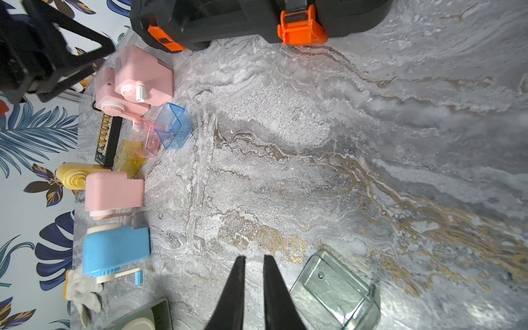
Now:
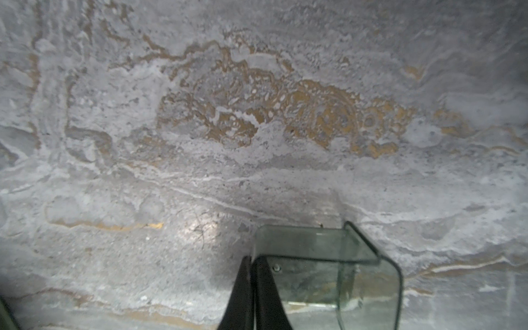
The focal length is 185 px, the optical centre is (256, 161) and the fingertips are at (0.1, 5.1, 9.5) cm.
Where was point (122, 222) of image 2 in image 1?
[205, 276]
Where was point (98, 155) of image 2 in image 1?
[200, 246]
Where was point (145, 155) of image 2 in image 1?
[213, 249]
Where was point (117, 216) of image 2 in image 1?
[204, 273]
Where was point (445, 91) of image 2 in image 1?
[319, 234]
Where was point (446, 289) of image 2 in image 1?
out of view
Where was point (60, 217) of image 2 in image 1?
[188, 269]
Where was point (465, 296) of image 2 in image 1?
out of view
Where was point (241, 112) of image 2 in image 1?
[242, 235]
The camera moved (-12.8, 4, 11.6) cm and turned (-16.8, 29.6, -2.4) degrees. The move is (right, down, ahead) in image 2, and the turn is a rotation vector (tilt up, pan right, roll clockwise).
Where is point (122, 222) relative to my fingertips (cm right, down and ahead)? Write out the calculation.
In image 1: (205, 276)
Lens distortion: small
With the camera's turn undone = (205, 276) rotated by (16.8, -29.6, 2.4) degrees = (86, 230)
Parallax in x = 86 - 122 = -36 px
Pixels from centre = 86 - 256 = -170 px
Depth = (focal length * move right - pixels from centre * move ahead) / parallax = (185 * (-12.8) - (-170) * 11.6) / (-36) = (-2368 - (-1972)) / (-36) = -396 / (-36) = 11.0 cm
Right of the camera ≈ -7.9 cm
Down from the camera ≈ 3.4 cm
From the fingertips = (right, down, depth) - fingertips = (-7.9, 3.4, 11.0) - (0.1, 5.1, 9.5) = (-8.0, -1.7, 1.5) cm
Would the fingertips close on that exact spot? no
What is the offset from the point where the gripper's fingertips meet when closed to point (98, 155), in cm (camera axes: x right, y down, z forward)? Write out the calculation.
In image 1: (200, 246)
Lens distortion: small, but non-square pixels can throw off triangulation
Depth by eye ≈ 9.8 cm
Right of the camera = (x - centre x) * depth / focal length = (98 - 256) * 9.8 / 185 = -8.4 cm
Down from the camera = (y - centre y) * depth / focal length = (155 - 161) * 9.8 / 185 = -0.3 cm
From the fingertips = (right, down, depth) - fingertips = (-8.4, -0.3, 9.8) - (0.1, 5.1, 9.5) = (-8.5, -5.4, 0.3) cm
Would the fingertips close on that exact spot? no
